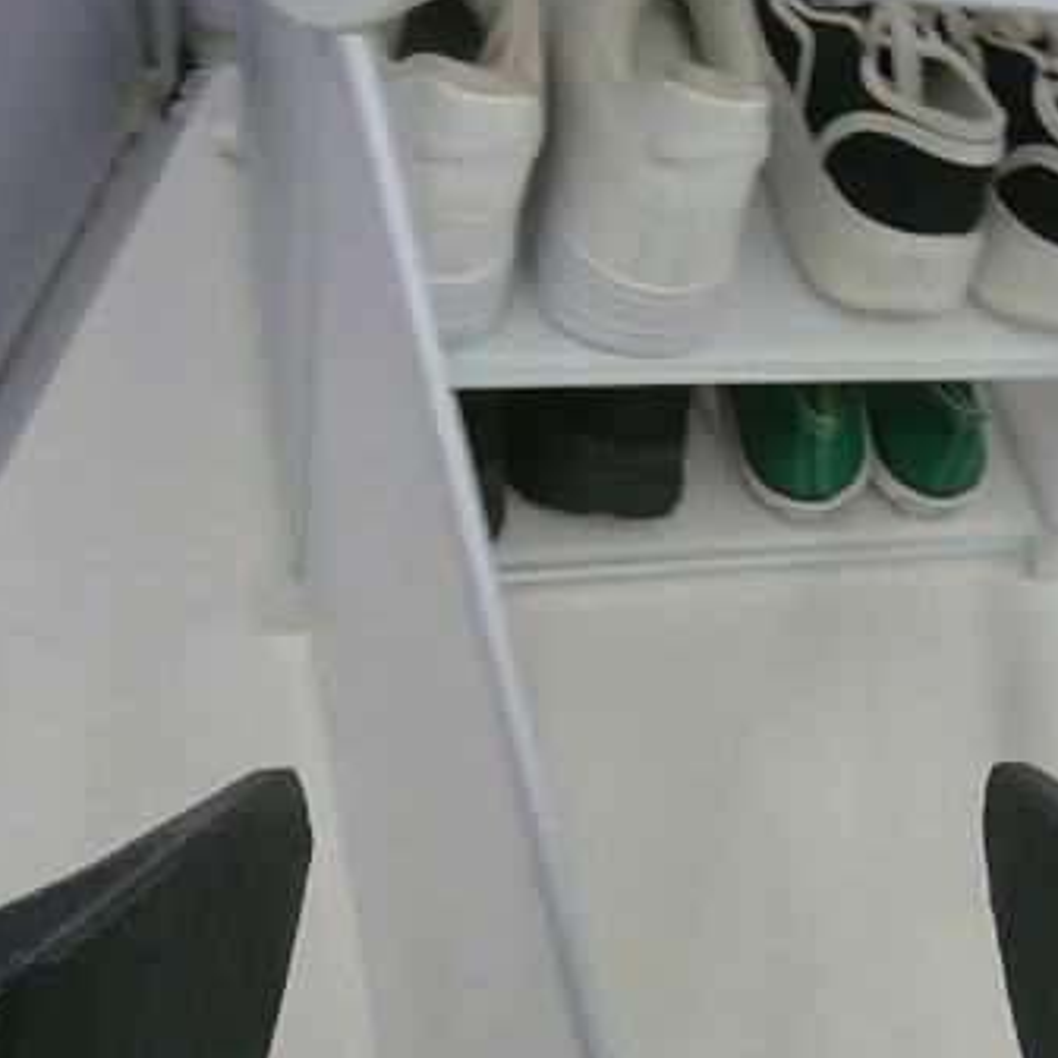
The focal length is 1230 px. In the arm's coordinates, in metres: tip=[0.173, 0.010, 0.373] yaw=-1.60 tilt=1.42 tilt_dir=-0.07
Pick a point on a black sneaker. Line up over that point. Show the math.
Black sneaker: at (886, 130)
Spot straight below the gripper: (556, 934)
Offset right in the picture ~ 0.134 m
Offset up in the picture ~ 0.355 m
Picture right, in the arm's axes = (cos(yaw), sin(yaw)) = (cos(-1.60), sin(-1.60)) = (-0.029, -1.000)
Picture up, in the arm's axes = (-sin(yaw), cos(yaw)) = (1.000, -0.029)
Move = offset right * picture right + offset up * picture up = 0.134 * (-0.029, -1.000) + 0.355 * (1.000, -0.029) = (0.351, -0.144) m
Target = tip + move = (0.173, 0.010) + (0.351, -0.144) = (0.524, -0.134) m
Length of the move = sqrt(0.351**2 + (-0.144)**2) = 0.379 m
Lined up already (within 0.02 m)? 0.379 >= 0.02, so no
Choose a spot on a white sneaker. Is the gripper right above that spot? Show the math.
White sneaker: at (662, 133)
Spot straight below the gripper: (556, 934)
Offset right in the picture ~ 0.035 m
Offset up in the picture ~ 0.284 m
Picture right, in the arm's axes = (cos(yaw), sin(yaw)) = (cos(-1.60), sin(-1.60)) = (-0.029, -1.000)
Picture up, in the arm's axes = (-sin(yaw), cos(yaw)) = (1.000, -0.029)
Move = offset right * picture right + offset up * picture up = 0.035 * (-0.029, -1.000) + 0.284 * (1.000, -0.029) = (0.283, -0.043) m
Target = tip + move = (0.173, 0.010) + (0.283, -0.043) = (0.456, -0.033) m
Length of the move = sqrt(0.283**2 + (-0.043)**2) = 0.286 m
Lined up (within 0.02 m)? 0.286 >= 0.02, so no
